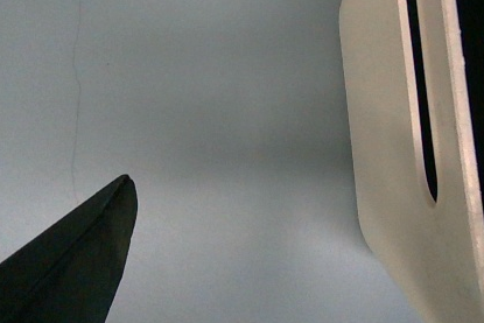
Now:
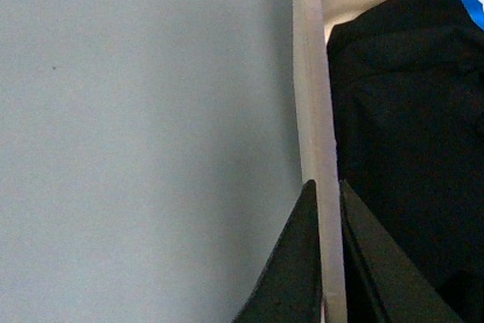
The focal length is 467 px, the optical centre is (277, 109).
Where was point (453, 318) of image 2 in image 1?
on the gripper
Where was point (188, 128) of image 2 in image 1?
[193, 14]
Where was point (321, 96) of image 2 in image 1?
moved
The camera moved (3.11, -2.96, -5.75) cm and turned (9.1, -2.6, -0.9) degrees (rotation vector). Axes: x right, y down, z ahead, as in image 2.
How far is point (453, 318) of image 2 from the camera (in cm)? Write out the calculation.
Match in image 1: it moves with the camera, so can't triangulate
Depth: about 6.4 cm
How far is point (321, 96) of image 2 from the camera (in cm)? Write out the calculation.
Match in image 1: it moved, so can't triangulate
Depth: about 8.2 cm
